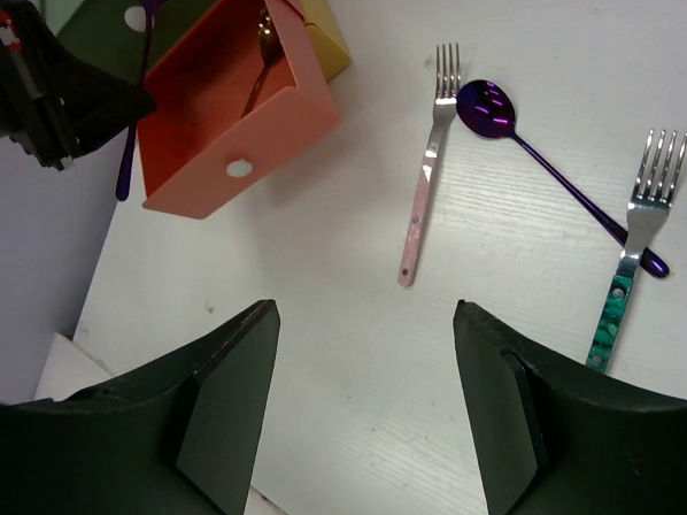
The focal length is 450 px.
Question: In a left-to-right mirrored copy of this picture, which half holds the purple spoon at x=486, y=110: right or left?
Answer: left

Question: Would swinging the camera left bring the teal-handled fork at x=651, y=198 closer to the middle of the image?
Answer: no

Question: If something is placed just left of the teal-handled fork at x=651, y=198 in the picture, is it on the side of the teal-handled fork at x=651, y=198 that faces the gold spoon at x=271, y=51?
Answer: yes

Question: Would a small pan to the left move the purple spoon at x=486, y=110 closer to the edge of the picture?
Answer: yes

